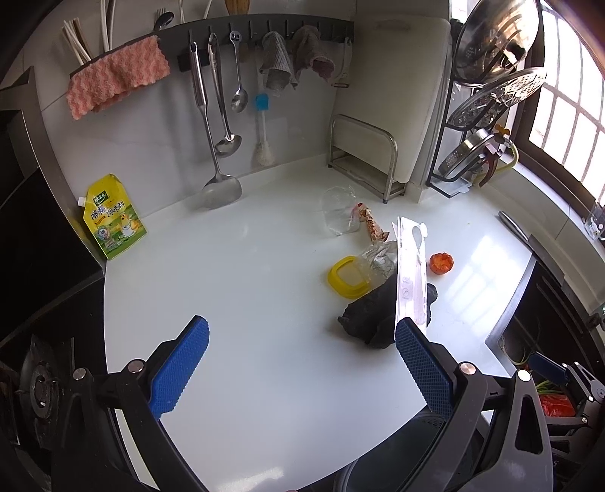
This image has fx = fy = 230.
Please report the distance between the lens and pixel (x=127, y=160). 35.4 cm.
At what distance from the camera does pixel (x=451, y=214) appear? 49.6 cm.
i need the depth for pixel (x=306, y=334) 31.5 cm.
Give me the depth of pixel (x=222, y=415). 23.3 cm.
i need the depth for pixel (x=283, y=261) 40.7 cm.
